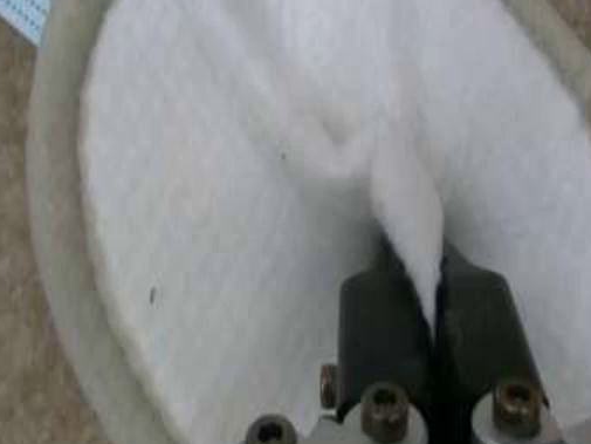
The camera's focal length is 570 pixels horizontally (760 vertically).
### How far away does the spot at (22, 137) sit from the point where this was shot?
5.3 inches or so.

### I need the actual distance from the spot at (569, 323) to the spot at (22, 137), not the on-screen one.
~5.0 inches

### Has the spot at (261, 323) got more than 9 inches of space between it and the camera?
Nope

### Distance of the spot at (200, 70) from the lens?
5.0 inches or so.

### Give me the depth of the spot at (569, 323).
Its depth is about 4.8 inches.

